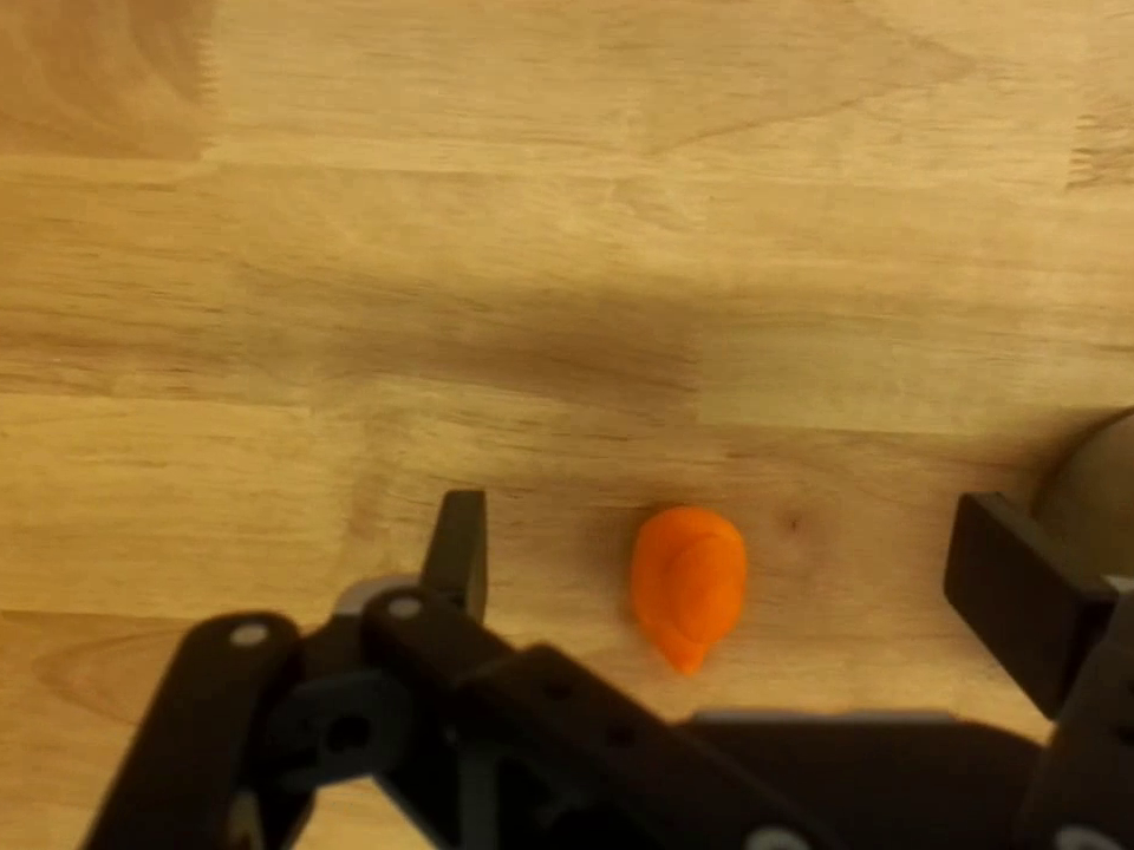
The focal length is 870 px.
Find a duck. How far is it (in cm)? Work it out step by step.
Position in the image: (691, 583)
Endpoints: (678, 672), (694, 506)
Apparent span = √((694 − 678)² + (672 − 506)²) = 167 px
Real span ≈ 5.3 cm
Depth = focal length × real span / apparent span = 870 × 5.3 / 167 = 27.6 cm
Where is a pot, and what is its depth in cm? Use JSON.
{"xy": [1131, 485], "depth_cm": 24.4}
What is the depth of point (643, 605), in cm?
27.9
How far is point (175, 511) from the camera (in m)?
0.295
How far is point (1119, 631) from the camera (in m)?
0.108
